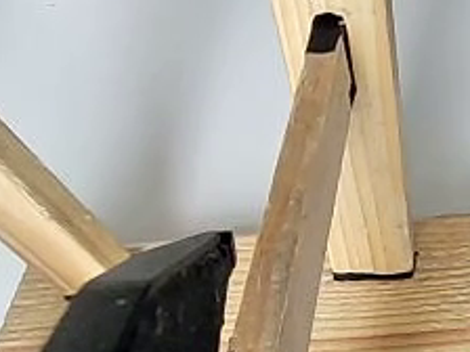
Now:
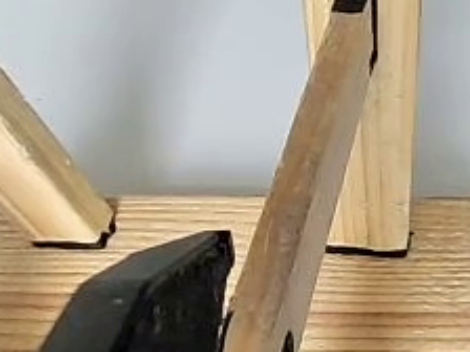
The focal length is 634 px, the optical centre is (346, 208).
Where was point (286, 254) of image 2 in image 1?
moved
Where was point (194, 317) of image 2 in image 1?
on the gripper
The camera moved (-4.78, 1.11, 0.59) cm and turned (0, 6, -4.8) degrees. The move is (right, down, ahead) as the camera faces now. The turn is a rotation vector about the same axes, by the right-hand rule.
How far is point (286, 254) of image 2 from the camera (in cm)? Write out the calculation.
In image 1: it moved, so can't triangulate
Depth by eye ≈ 11.6 cm
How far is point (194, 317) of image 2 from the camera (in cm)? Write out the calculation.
In image 1: it moves with the camera, so can't triangulate
Depth by eye ≈ 9.5 cm
